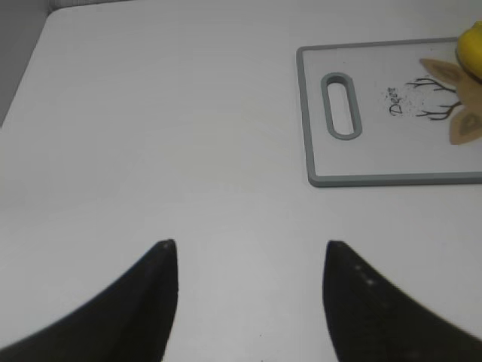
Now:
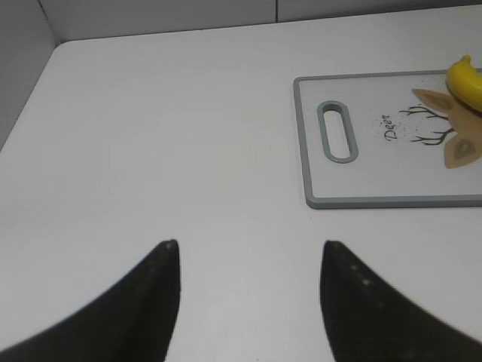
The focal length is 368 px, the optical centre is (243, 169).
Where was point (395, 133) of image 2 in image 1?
[400, 108]
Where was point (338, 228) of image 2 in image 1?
[340, 206]
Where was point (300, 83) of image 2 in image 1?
[304, 53]
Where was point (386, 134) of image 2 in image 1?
[391, 108]
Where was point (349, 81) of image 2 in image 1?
[354, 50]
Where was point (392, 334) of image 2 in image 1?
on the gripper
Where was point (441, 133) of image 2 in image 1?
[448, 107]
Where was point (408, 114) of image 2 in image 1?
[415, 86]
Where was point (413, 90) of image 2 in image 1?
[420, 60]
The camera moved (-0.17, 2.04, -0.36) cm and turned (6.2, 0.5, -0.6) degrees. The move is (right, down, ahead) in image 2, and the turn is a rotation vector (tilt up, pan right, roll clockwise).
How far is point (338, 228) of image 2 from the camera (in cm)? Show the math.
In image 1: (340, 206)
Lens distortion: small
Without the rotation = (340, 206) rotated by (-6.2, -0.5, 0.6) degrees = (338, 248)
Disparity in y = 248 - 228 = 20 px
Pixels from centre = 248 - 169 = 79 px
Depth = (focal length * move down - pixels from centre * move ahead) / disparity = (368 * 2.04 - 79 * (-0.36)) / 20 = (750.72 - (-28.44)) / 20 = 779.16 / 20 = 39.0 cm
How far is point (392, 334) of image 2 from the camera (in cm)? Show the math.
In image 1: it moves with the camera, so can't triangulate
Estimated depth ≈ 7.0 cm
